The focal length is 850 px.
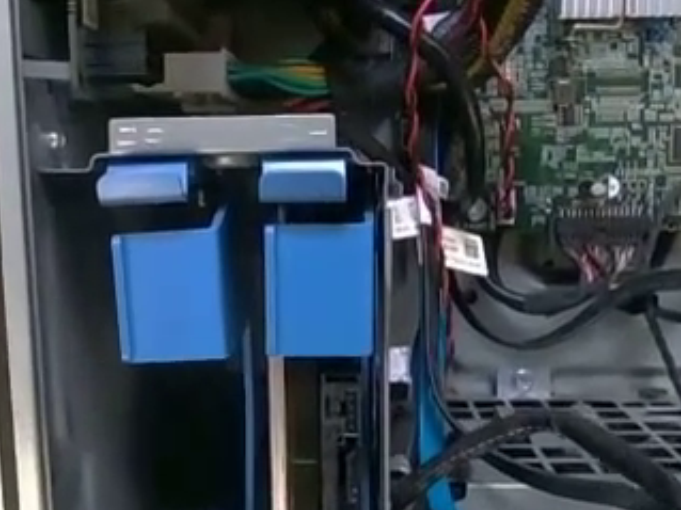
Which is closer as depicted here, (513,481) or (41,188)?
(41,188)

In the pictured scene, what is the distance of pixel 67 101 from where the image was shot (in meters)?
0.172

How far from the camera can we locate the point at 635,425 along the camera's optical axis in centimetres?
27.5

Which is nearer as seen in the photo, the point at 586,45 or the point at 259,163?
the point at 259,163

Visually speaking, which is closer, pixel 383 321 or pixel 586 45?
pixel 383 321

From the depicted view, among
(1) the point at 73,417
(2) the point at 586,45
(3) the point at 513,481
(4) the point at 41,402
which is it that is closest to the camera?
(4) the point at 41,402

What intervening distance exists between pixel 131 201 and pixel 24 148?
0.022 meters

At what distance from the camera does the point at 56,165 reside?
0.545 feet

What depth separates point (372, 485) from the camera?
0.579 ft

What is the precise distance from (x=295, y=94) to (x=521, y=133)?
9.5 centimetres

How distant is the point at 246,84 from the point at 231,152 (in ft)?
0.219

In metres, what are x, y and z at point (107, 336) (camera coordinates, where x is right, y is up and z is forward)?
(-0.058, -0.020, 0.205)

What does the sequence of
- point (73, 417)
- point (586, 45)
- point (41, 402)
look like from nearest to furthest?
point (41, 402)
point (73, 417)
point (586, 45)

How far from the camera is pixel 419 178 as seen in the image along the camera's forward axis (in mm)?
248

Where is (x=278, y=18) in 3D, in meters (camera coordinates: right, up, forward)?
(-0.021, 0.080, 0.291)

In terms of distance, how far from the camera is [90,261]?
0.188 m

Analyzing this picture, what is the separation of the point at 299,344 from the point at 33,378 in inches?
2.03

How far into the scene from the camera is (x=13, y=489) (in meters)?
0.160

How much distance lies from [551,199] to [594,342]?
57 millimetres

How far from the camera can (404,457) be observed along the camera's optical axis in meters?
0.214

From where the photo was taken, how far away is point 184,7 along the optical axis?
9.43 inches

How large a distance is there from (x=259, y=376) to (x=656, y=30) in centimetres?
19.1

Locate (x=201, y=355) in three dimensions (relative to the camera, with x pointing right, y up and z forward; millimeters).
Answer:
(-28, -20, 167)
